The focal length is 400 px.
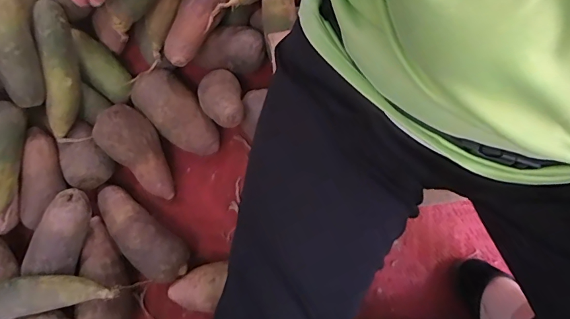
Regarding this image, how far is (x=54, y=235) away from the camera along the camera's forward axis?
535 mm

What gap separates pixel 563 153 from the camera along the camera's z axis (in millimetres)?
282

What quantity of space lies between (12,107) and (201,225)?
33.8 cm

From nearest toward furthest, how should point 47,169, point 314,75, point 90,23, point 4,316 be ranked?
point 314,75 → point 4,316 → point 47,169 → point 90,23

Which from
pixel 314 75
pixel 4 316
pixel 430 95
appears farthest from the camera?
pixel 4 316

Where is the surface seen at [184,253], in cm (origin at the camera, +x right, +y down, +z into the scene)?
(-15.0, 14.0, 58.9)

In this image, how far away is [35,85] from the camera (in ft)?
1.798

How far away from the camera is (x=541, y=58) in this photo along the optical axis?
0.217 metres

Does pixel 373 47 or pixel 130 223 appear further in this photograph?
pixel 130 223

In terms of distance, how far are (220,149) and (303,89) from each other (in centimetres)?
33.4

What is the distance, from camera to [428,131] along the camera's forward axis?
323 millimetres

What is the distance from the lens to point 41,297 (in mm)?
518

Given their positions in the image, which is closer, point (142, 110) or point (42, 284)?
point (42, 284)

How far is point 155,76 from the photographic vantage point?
0.625 m

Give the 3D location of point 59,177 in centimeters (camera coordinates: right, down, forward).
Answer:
(-35.1, 2.8, 59.7)

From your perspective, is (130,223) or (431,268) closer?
(130,223)

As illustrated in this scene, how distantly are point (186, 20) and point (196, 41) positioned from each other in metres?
0.036

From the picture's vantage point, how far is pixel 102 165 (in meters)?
0.602

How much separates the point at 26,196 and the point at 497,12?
62.6cm

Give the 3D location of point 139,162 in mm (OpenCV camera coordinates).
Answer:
(-229, 4, 609)

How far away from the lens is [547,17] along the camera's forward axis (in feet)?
0.645

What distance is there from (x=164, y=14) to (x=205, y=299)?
1.448ft

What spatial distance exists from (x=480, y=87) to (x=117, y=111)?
0.505m
